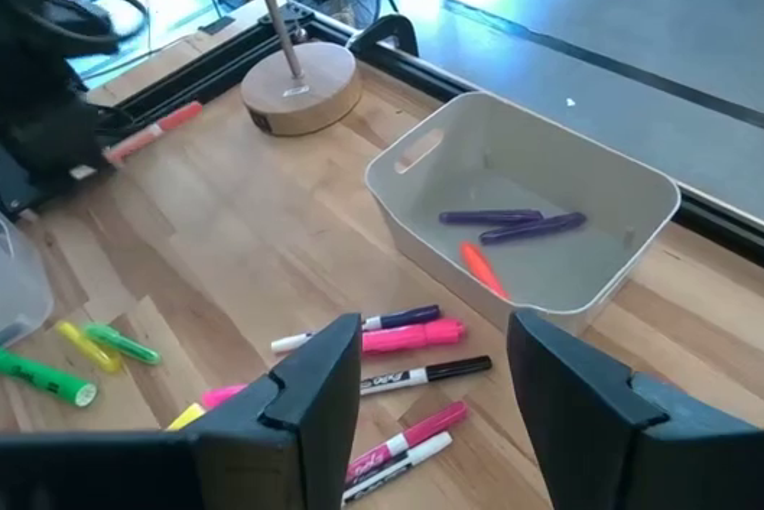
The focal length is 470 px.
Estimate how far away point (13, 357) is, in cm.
39.7
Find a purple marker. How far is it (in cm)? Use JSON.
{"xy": [568, 221], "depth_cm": 39.2}
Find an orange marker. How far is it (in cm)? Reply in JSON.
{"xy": [142, 139], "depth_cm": 56.6}
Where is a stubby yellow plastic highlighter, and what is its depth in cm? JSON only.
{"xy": [106, 357], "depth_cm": 39.1}
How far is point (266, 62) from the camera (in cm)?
56.9
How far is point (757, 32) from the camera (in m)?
1.878
